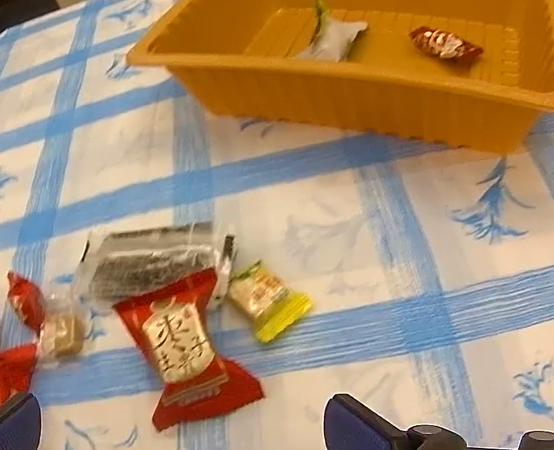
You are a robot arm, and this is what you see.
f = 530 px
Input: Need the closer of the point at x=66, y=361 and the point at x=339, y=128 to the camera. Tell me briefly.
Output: The point at x=66, y=361, I think.
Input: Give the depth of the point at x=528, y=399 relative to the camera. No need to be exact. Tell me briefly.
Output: 0.21m or so.
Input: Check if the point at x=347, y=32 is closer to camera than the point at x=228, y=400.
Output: no
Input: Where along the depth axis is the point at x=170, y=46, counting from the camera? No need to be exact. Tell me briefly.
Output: About 0.35m from the camera.
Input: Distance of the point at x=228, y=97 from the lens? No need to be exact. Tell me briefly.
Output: Looks like 0.34m.
